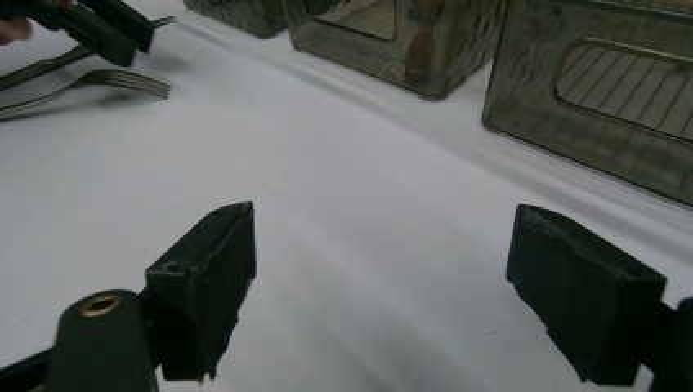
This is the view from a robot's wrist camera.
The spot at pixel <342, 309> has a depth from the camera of 142 millimeters.
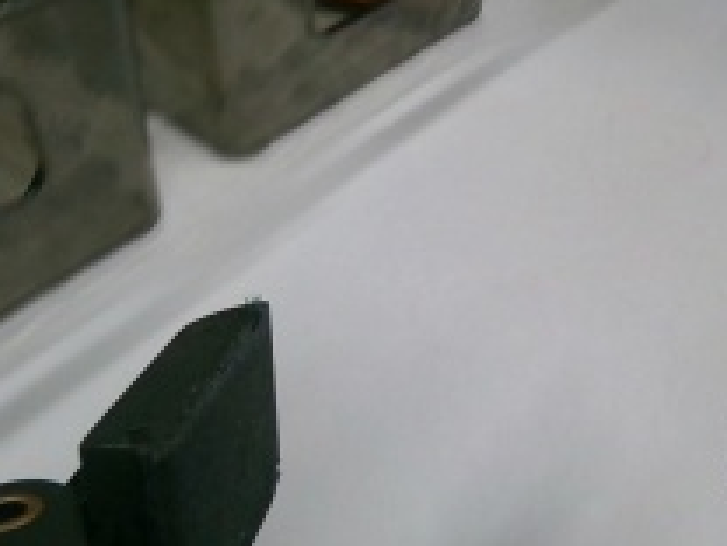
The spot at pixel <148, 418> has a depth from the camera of 74 millimeters.
